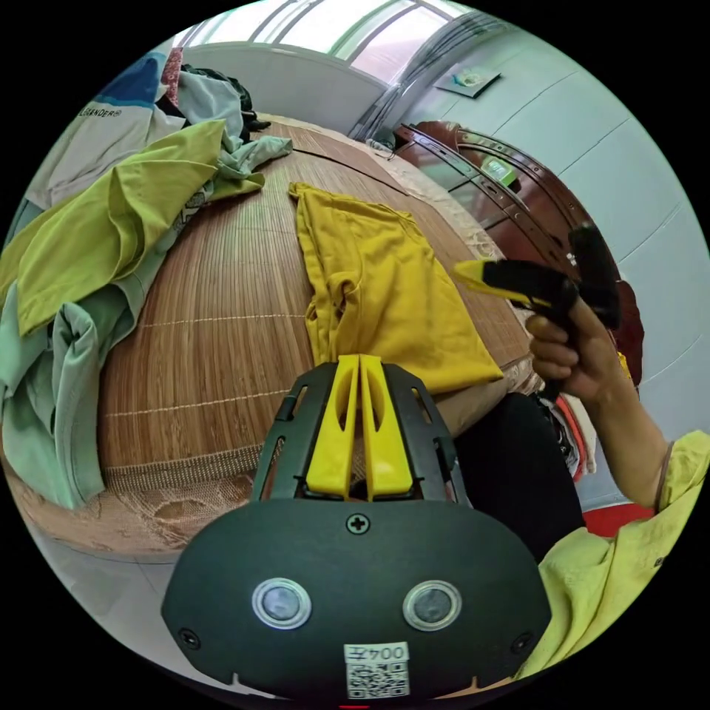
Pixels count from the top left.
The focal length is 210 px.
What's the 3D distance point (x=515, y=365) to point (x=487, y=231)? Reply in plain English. As the crow flies, point (x=515, y=365) to point (x=487, y=231) is 83 cm.
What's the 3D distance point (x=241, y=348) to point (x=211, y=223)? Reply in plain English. As the crow flies, point (x=241, y=348) to point (x=211, y=223) is 20 cm.
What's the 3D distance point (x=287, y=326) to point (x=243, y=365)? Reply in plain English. As the crow flies, point (x=287, y=326) to point (x=243, y=365) is 6 cm.
